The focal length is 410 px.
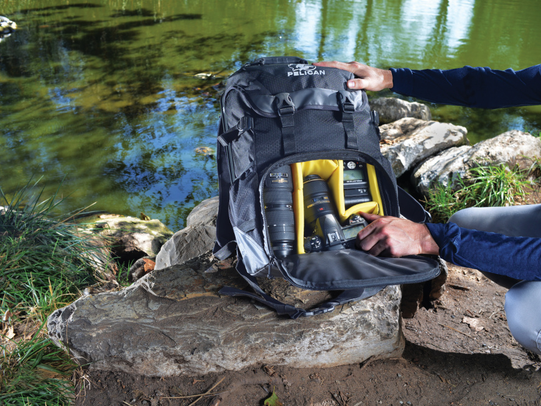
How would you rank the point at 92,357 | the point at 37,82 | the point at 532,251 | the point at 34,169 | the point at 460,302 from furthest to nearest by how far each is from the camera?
the point at 37,82, the point at 34,169, the point at 460,302, the point at 92,357, the point at 532,251

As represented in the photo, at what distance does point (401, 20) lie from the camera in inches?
334

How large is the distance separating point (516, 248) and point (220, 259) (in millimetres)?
1129

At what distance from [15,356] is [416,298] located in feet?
5.94

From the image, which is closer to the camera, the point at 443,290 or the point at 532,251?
the point at 532,251

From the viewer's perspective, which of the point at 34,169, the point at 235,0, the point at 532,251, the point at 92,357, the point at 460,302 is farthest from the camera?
the point at 235,0

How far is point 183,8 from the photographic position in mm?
8795

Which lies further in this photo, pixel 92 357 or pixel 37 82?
pixel 37 82

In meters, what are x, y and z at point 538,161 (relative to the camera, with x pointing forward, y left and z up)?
(3.09, -2.03, 0.31)

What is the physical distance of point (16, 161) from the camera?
13.4 ft

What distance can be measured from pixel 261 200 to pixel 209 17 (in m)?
7.55

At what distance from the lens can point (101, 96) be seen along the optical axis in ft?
17.0

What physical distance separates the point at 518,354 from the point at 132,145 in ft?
12.5

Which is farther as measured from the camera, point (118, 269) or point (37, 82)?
point (37, 82)

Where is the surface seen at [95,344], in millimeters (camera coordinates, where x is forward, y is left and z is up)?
(1686, 711, -578)

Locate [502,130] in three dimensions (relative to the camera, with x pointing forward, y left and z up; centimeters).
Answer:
(464, -263, 82)

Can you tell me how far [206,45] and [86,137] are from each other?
3.18 meters

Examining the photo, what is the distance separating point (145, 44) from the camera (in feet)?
22.4

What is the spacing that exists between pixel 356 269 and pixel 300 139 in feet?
2.02

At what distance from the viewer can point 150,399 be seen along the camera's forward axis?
1.64 m

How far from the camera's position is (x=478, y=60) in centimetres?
645

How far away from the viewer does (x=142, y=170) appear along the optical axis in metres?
4.02

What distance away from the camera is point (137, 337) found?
1690mm
